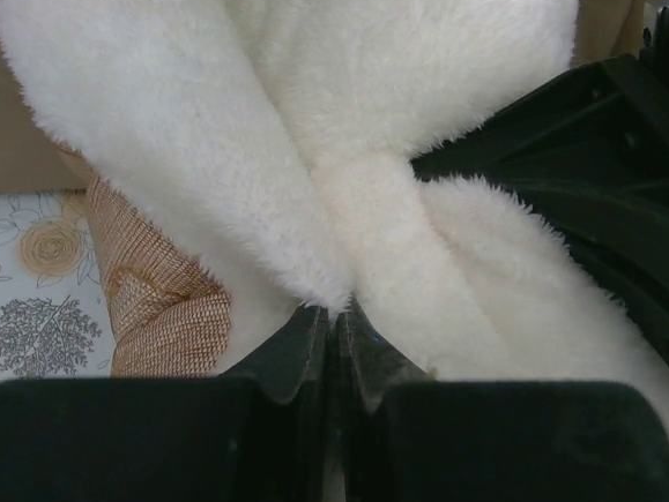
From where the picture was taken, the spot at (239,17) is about 15 centimeters away.
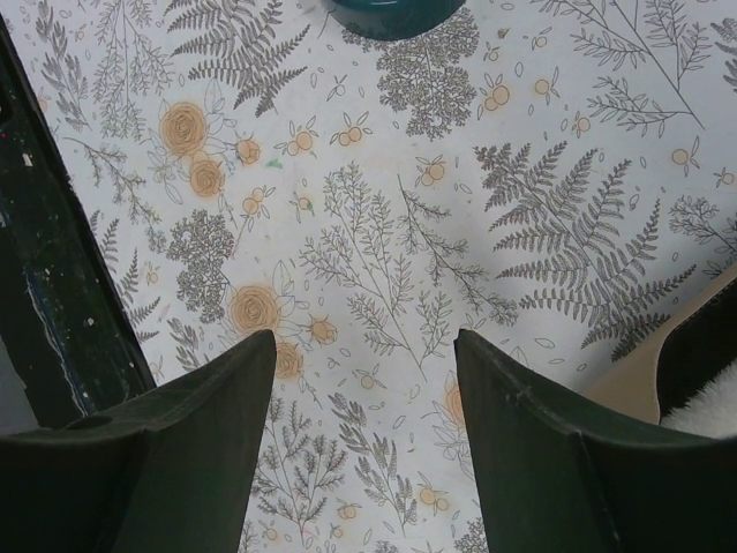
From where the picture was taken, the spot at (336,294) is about 32 centimeters away.
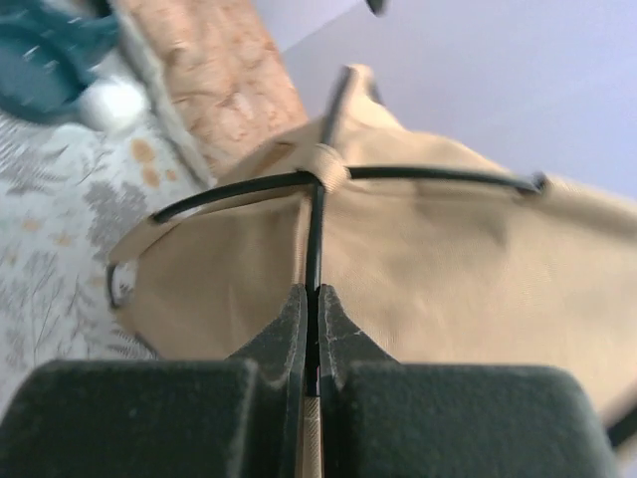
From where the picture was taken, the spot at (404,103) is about 78 centimeters away.
